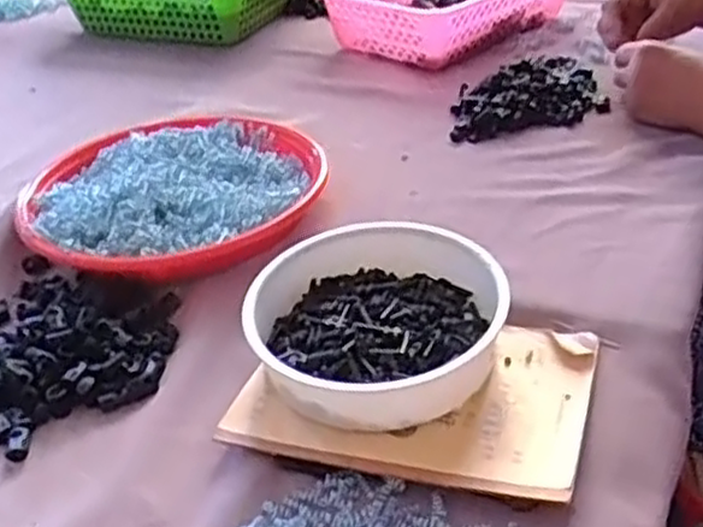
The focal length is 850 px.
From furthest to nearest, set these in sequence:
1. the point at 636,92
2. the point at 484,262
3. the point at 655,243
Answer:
the point at 636,92, the point at 655,243, the point at 484,262

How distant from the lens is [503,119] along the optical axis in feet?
2.688

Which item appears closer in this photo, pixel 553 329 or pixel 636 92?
pixel 553 329

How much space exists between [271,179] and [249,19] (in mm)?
420

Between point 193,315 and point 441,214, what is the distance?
0.742 ft

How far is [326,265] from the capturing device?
599 mm

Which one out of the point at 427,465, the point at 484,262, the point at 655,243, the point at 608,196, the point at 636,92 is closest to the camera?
the point at 427,465

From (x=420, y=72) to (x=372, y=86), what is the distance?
0.069 metres

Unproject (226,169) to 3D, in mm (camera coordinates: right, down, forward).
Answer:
(-107, -81, 731)

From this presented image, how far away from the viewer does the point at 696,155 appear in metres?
0.745

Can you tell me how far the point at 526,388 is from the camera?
52.3 cm

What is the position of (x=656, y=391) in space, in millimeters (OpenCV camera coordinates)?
(187, 78, 515)

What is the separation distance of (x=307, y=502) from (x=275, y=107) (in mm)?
538

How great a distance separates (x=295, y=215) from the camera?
26.14 inches

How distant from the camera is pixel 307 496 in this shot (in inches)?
18.63

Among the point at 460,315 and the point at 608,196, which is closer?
the point at 460,315

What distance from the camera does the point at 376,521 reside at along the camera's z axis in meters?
0.453

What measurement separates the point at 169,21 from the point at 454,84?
0.381 m

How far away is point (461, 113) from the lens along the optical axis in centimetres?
83.8

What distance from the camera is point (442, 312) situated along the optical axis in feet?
1.860

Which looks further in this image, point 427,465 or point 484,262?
point 484,262

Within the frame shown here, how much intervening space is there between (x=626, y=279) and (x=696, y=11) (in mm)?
497

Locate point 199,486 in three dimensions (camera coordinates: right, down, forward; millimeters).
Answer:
(-87, 127, 483)
